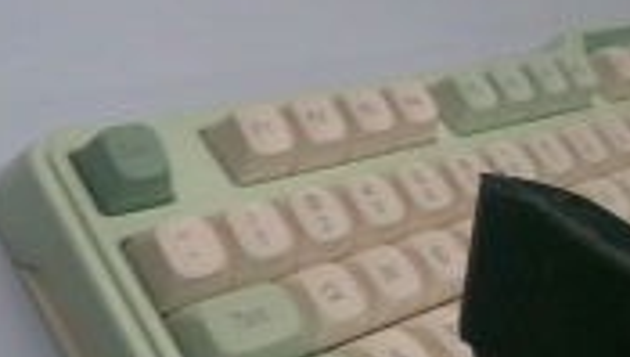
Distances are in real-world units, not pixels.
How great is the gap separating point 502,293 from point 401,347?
75 millimetres

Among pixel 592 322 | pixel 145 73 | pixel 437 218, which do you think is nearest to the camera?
pixel 592 322

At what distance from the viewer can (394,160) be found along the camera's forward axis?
227mm

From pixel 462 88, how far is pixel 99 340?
143 millimetres

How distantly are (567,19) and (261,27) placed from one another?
0.191 meters

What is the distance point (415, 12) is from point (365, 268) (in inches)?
8.59

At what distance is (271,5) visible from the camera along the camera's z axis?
331 mm

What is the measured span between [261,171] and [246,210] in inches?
0.81

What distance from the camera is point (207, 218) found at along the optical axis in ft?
0.563

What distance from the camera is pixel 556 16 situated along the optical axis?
435 millimetres

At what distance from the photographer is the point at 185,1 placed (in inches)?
12.08

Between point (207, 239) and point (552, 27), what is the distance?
303 millimetres

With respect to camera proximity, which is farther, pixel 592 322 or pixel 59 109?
pixel 59 109

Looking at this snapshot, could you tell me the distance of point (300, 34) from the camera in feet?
1.058

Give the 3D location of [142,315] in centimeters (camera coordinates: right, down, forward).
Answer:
(-3.5, 2.8, 15.4)

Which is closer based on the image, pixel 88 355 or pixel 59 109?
pixel 88 355

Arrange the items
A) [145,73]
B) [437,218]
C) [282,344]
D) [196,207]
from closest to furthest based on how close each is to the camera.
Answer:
1. [282,344]
2. [196,207]
3. [437,218]
4. [145,73]

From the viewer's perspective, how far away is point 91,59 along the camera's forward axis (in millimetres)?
256

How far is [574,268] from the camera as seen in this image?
0.091 metres

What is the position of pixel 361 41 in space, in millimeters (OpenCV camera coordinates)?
(17, -56, 338)

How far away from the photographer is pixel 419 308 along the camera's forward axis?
190 millimetres

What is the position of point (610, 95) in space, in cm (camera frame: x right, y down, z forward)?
(10.2, -2.9, 30.9)

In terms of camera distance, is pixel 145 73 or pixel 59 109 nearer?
pixel 59 109
